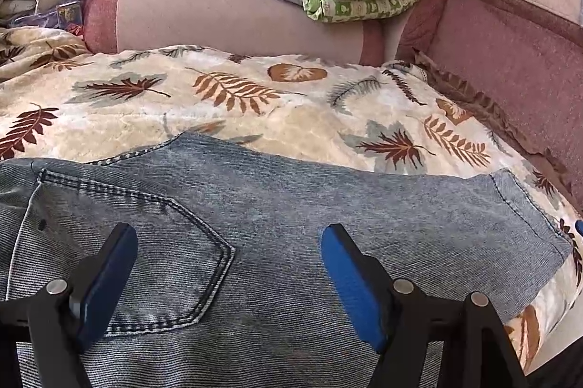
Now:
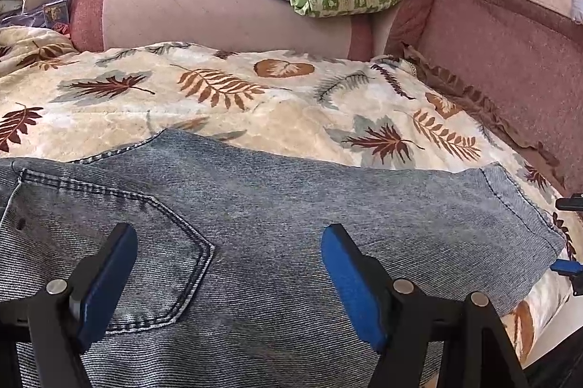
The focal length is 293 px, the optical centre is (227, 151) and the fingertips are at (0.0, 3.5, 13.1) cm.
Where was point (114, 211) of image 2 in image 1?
[135, 213]
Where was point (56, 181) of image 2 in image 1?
[76, 182]
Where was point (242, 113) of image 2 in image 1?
[257, 117]
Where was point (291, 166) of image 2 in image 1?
[308, 171]
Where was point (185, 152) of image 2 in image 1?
[203, 155]
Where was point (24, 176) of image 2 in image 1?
[43, 176]
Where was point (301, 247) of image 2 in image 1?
[318, 249]
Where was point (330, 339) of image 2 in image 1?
[346, 339]
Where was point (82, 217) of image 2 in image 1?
[103, 218]
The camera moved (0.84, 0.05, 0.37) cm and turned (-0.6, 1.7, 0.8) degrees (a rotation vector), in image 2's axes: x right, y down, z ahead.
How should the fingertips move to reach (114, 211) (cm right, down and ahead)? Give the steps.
Match in image 1: (135, 213)
Lens distortion: too large to triangulate
Estimated depth ≈ 17.8 cm
Right of the camera ≈ -7.4 cm
Down from the camera ≈ 4.0 cm
Offset = (right, down, depth) − fingertips = (-7.4, 4.0, 17.8) − (0.0, 3.5, 13.1) = (-7.4, 0.5, 4.7) cm
If I closed now, would that point be between the fingertips? no
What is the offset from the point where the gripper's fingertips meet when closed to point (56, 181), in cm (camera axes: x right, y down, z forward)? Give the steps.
Match in image 1: (76, 182)
Lens distortion: too large to triangulate
Estimated depth ≈ 17.7 cm
Right of the camera ≈ -11.8 cm
Down from the camera ≈ 2.1 cm
Offset = (right, down, depth) − fingertips = (-11.8, 2.1, 17.7) − (0.0, 3.5, 13.1) = (-11.8, -1.4, 4.6) cm
If I closed now, would that point be between the fingertips? no
